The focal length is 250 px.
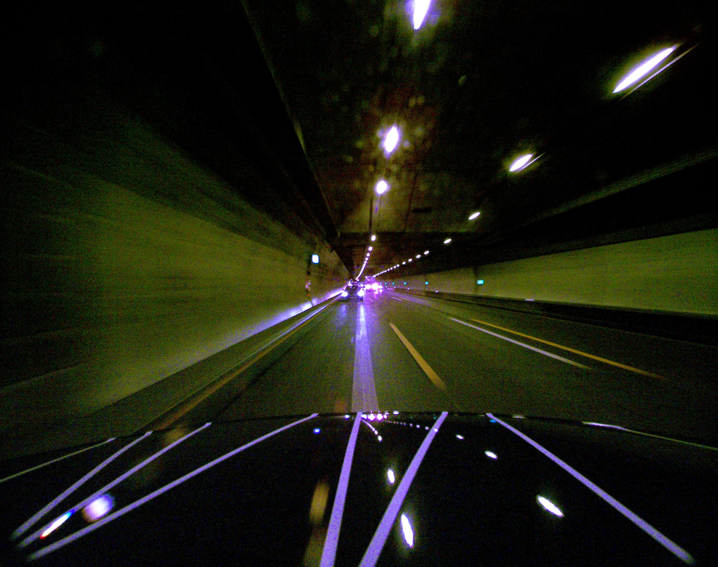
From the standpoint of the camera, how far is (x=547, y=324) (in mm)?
8657

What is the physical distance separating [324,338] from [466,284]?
24763mm

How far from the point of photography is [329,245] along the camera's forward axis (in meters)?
20.2

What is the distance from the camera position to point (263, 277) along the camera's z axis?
30.8ft

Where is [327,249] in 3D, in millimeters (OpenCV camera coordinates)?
(-2655, -3025, 20538)

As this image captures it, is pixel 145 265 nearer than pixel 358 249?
Yes

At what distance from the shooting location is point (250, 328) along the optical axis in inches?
301

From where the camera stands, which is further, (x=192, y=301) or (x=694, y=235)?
(x=694, y=235)

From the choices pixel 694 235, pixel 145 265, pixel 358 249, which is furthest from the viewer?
pixel 358 249

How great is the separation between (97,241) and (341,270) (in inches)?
1541

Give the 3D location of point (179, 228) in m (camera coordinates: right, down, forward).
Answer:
(-3.51, -1.12, 4.91)

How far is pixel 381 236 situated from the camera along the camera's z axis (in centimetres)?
2137

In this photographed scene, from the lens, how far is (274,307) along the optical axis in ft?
33.2

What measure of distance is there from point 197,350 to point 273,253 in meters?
5.58

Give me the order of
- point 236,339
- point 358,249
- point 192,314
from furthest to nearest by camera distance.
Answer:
point 358,249 → point 236,339 → point 192,314

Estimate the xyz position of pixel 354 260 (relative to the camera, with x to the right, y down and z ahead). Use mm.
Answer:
(-822, -3840, 37323)

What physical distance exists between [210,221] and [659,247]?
630 inches

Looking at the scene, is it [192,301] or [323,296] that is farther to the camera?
[323,296]

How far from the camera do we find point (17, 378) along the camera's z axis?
268 cm

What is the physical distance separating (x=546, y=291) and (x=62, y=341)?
812 inches

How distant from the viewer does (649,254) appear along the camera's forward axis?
10.5m

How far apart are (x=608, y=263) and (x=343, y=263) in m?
29.3

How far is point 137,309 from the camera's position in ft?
13.3
